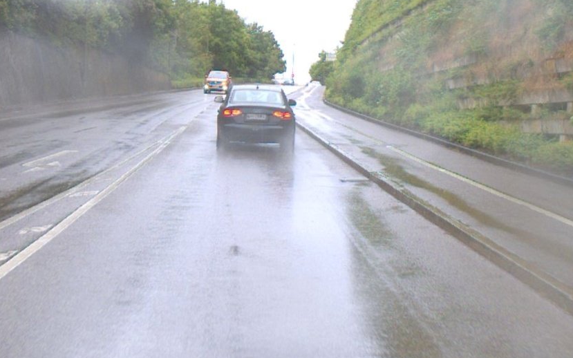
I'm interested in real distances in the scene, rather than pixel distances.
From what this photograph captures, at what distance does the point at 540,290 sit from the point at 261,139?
15.6m

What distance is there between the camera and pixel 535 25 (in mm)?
24874

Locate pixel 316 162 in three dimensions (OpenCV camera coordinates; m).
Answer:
(0.58, -0.31, 21.73)

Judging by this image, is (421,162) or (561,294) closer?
(561,294)

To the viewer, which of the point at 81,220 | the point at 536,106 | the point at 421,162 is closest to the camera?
the point at 81,220

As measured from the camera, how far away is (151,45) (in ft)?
223

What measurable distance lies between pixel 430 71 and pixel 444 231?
2524 centimetres

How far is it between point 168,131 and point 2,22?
11.8 metres

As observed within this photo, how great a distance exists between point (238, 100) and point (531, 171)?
729cm

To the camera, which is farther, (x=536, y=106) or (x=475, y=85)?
(x=475, y=85)

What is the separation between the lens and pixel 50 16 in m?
44.1

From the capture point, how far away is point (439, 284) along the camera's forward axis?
8.94 metres

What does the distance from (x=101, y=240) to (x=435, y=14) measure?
25854mm

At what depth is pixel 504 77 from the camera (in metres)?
27.0

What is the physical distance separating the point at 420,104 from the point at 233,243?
71.6ft

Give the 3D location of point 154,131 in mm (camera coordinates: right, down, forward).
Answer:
(-3584, -1228, 30170)

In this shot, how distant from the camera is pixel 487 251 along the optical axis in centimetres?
1062

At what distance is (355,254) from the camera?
33.9 feet

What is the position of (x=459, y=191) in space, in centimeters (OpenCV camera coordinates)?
(237, 16, 1531)

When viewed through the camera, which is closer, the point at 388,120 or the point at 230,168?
the point at 230,168

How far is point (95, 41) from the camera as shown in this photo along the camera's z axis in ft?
160

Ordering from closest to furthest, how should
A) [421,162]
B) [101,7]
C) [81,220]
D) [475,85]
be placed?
[81,220], [421,162], [475,85], [101,7]

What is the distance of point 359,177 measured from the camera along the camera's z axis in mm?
18718
